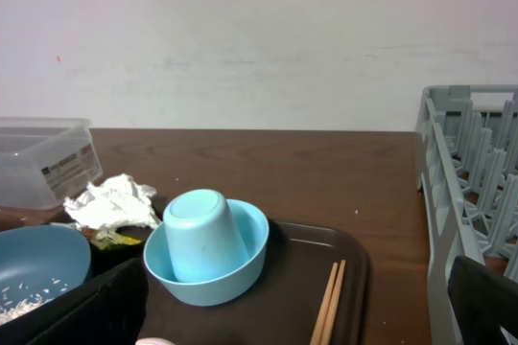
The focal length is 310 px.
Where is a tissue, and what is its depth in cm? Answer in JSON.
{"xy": [111, 206], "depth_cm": 39.0}
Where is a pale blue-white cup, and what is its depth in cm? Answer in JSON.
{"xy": [207, 247], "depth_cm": 26.7}
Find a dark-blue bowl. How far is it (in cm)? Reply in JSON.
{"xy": [38, 255], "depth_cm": 34.5}
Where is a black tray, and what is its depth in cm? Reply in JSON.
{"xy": [269, 316], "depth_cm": 27.4}
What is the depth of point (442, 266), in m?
0.240
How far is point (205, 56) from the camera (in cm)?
60.4
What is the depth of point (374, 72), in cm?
55.3
